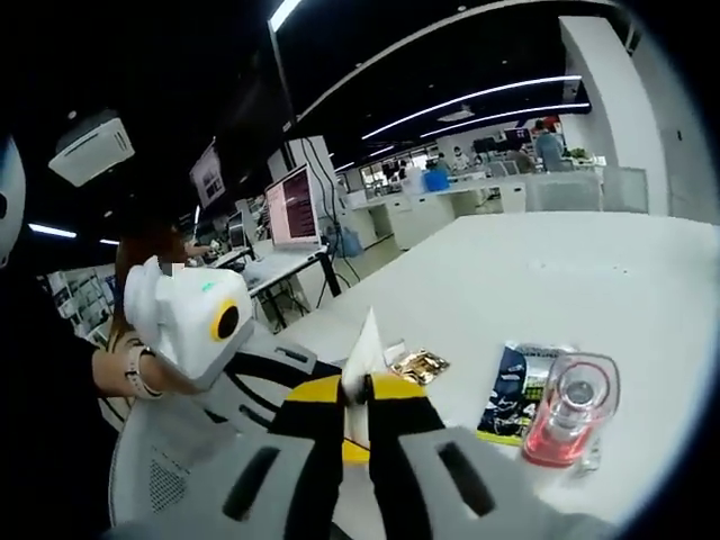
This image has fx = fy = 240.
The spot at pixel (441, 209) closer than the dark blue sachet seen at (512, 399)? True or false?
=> false
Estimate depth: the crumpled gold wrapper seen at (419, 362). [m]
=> approx. 0.322m
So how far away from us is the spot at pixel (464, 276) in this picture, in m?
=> approx. 0.526m
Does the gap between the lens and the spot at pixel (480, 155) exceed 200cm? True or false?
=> true
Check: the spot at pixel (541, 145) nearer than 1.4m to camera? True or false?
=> false
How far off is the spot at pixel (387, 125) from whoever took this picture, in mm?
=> approx. 4661mm
